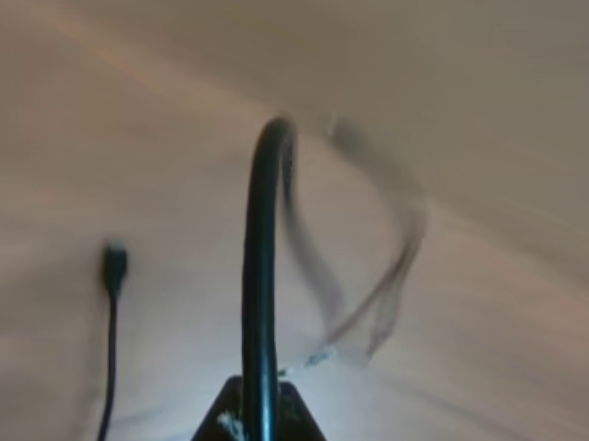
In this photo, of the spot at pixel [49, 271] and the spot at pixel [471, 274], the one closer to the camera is the spot at pixel [49, 271].
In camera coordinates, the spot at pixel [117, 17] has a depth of 41.7 cm.
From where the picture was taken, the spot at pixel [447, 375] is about 39.5 cm away.
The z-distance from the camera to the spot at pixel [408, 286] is 41.2 cm.
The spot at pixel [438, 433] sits 37.7 cm from the camera.
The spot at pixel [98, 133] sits 37.7 cm from the camera.
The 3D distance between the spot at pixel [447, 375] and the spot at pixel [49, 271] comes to 29.0 cm.
